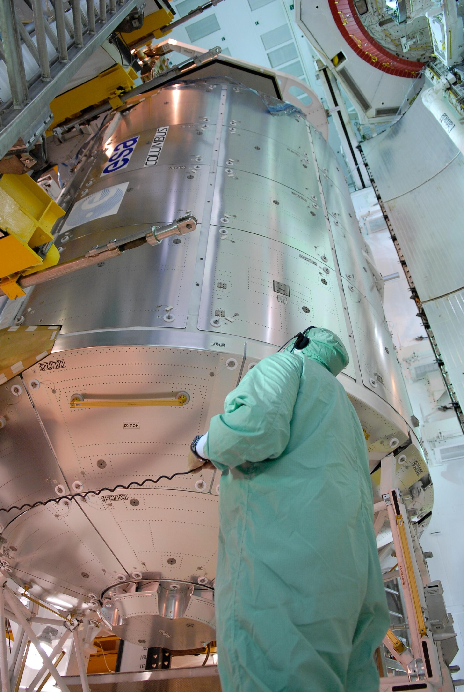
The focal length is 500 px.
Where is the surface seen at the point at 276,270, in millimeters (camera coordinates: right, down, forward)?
(333, -570, 3748)

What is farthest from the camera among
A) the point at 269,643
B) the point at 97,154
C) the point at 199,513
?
the point at 97,154

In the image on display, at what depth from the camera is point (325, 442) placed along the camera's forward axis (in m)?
2.19

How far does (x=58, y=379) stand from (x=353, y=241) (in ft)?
11.0

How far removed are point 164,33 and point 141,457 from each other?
6008mm

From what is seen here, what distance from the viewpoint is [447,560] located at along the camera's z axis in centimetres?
684

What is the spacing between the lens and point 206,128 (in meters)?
4.89

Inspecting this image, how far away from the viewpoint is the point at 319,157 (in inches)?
222

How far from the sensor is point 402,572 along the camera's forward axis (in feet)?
11.1

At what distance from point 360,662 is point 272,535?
22.9 inches

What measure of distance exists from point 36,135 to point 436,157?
266 inches

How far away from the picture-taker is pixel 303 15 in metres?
8.18

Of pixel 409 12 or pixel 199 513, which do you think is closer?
pixel 199 513

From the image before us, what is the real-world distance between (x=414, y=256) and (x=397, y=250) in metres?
0.28

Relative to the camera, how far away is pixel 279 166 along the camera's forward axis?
4781 millimetres

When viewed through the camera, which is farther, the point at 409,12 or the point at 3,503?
the point at 409,12

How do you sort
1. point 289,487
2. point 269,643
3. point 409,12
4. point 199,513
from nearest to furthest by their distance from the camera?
1. point 269,643
2. point 289,487
3. point 199,513
4. point 409,12

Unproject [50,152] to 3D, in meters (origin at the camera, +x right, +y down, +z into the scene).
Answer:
(-2.22, -2.36, 6.06)

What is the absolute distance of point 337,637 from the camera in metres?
1.77

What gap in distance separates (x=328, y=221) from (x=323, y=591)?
366 centimetres

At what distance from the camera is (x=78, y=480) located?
328 centimetres

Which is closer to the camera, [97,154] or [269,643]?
[269,643]

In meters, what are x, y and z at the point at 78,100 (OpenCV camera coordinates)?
(-1.84, -2.94, 5.95)
